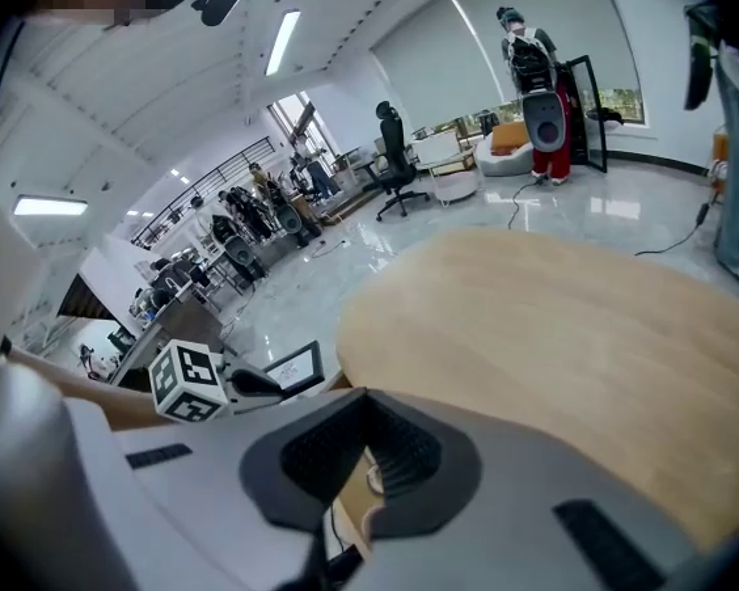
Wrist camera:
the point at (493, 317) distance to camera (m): 0.28
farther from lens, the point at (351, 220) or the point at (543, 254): point at (351, 220)
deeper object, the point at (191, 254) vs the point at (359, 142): point at (359, 142)
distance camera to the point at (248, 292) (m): 2.86
